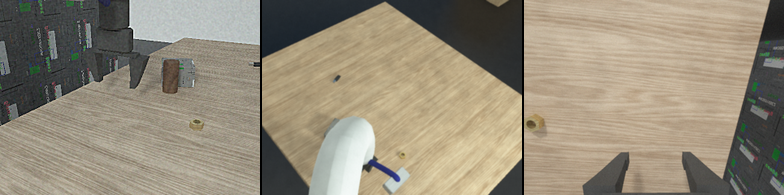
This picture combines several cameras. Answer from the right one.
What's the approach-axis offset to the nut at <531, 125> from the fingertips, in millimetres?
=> About 27 mm
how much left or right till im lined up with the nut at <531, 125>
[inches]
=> 6.5 in left
